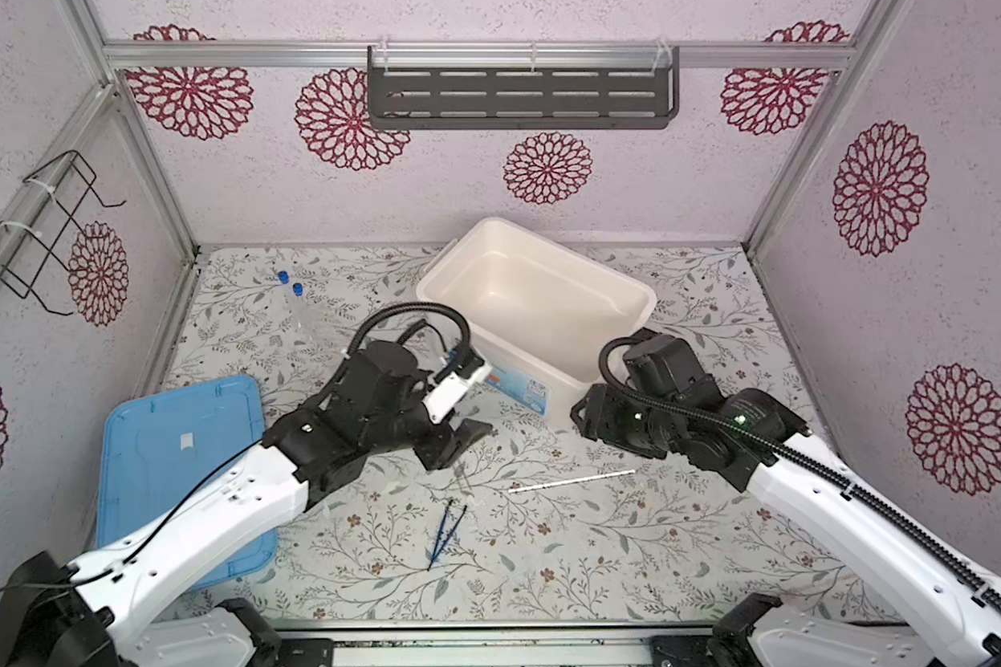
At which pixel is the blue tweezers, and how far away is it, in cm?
(440, 542), 85.7 cm
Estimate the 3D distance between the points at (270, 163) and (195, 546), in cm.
81.7
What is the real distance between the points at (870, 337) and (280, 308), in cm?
101.3
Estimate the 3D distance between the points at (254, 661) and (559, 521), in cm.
44.7
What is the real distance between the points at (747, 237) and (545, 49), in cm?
63.6
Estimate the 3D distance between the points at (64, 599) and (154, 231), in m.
0.84
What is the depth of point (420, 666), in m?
0.77
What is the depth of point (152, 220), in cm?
117.1
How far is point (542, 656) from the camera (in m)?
0.79
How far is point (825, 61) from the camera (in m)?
0.95
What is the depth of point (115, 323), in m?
1.02
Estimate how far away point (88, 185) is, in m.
0.87
